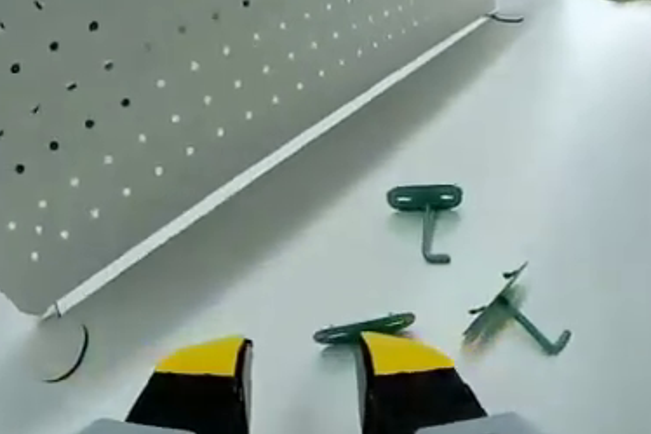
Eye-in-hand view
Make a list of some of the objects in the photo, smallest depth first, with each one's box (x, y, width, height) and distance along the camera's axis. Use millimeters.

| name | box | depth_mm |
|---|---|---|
| green metal hook | [465, 263, 106, 93] | 142 |
| green metal hook | [313, 312, 103, 33] | 142 |
| green metal hook | [386, 185, 77, 80] | 201 |

